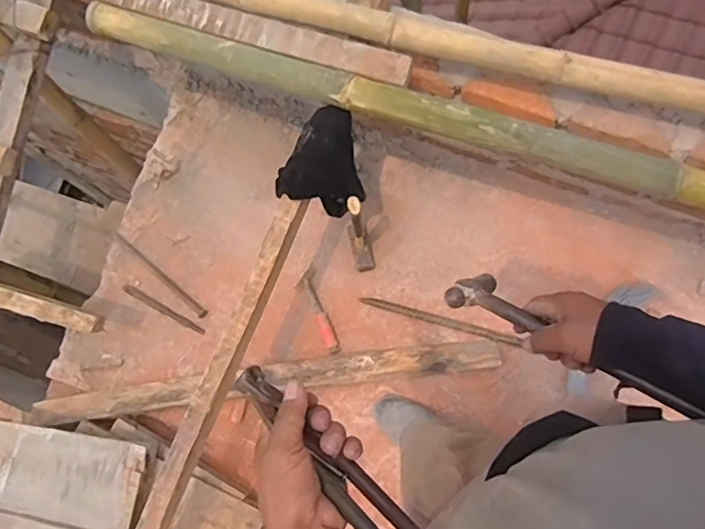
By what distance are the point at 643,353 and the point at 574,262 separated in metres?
0.990

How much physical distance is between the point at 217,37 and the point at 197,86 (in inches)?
19.51

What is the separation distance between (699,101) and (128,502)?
57.19 inches

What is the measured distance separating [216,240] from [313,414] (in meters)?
1.080

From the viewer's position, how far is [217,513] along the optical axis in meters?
1.295

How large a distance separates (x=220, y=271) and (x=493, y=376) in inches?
29.90

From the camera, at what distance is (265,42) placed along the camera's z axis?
1167 mm

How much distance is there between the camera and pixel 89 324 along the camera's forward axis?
1315 millimetres

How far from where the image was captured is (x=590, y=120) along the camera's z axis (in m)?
1.163

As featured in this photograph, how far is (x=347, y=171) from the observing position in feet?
3.928

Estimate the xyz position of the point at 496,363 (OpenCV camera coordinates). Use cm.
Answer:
(35.7, 24.6, 135.2)

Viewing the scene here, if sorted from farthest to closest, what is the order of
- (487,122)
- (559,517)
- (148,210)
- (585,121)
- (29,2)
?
1. (148,210)
2. (29,2)
3. (585,121)
4. (487,122)
5. (559,517)

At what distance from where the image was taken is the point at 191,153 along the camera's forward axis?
1579mm

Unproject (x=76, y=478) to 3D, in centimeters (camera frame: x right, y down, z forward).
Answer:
(-62.2, 48.4, 126.0)

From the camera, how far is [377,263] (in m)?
1.458

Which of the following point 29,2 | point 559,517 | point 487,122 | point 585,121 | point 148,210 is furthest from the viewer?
point 148,210

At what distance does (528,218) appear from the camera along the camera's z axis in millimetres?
1461

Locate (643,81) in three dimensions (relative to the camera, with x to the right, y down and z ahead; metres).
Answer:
(0.553, -0.348, 1.041)

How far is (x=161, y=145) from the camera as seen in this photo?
157.7 cm

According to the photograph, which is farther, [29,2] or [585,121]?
[29,2]

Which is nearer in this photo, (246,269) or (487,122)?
(487,122)

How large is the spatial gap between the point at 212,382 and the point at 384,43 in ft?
2.541

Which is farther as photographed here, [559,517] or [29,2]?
[29,2]
